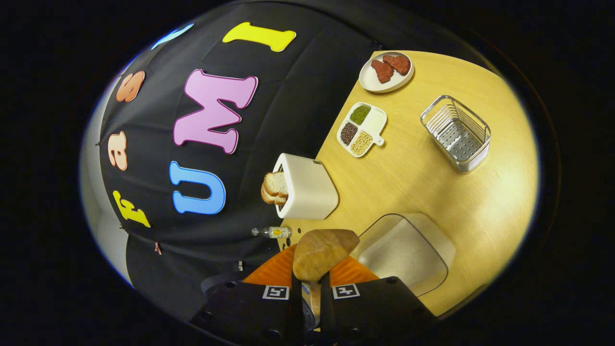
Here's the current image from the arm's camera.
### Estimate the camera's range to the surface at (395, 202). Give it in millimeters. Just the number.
302

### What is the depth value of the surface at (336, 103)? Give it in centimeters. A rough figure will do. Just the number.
61

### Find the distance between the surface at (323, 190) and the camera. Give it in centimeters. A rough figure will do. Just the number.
43

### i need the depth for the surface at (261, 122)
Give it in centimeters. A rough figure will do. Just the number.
56

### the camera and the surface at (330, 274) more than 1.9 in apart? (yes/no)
Yes

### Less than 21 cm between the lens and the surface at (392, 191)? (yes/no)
No

